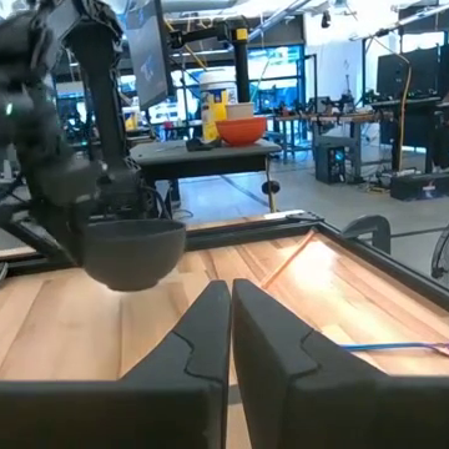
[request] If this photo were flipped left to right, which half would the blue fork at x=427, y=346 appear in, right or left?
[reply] Left.
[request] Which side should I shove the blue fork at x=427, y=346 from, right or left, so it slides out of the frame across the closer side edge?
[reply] Left.
